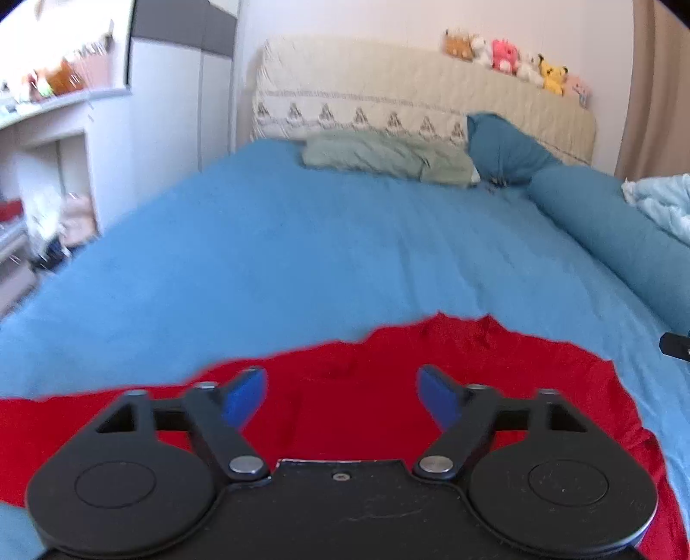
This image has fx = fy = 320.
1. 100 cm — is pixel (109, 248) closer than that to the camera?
yes
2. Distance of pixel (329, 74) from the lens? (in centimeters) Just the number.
119.9
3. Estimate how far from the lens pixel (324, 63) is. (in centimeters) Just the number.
118.0
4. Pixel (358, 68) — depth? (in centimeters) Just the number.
118.0
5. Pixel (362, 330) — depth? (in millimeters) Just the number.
367
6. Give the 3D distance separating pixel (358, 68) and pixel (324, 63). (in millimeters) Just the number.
161
